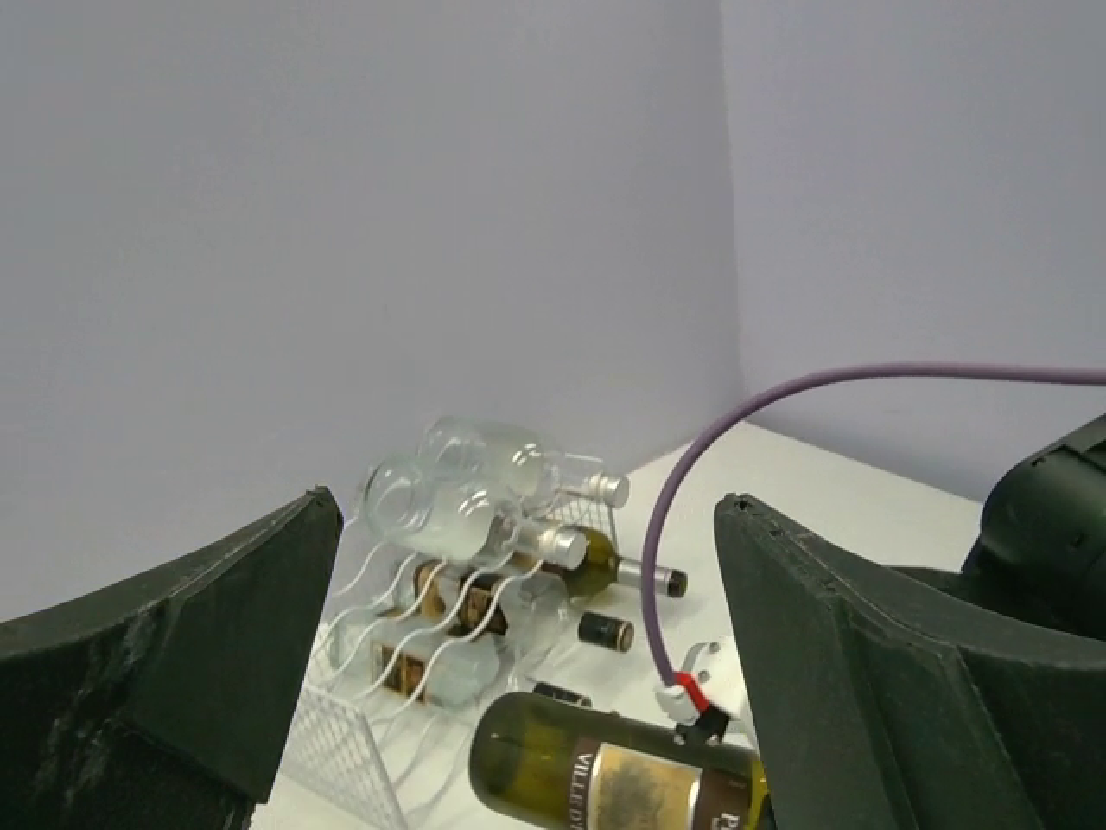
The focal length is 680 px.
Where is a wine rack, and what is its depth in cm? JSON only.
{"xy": [358, 751], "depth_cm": 49.2}
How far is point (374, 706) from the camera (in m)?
0.655
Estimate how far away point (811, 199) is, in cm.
87.8
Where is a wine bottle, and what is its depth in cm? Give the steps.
Position in the image: (467, 519)
Edge pixels: (461, 563), (488, 479)
Span in the image = √((488 − 461)² + (563 − 479)²) = 88 px
Real span ≈ 8.6 cm
Distance = focal length × real span / span in the image = 680 × 8.6 / 88 = 66.5 cm
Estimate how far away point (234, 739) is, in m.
0.101
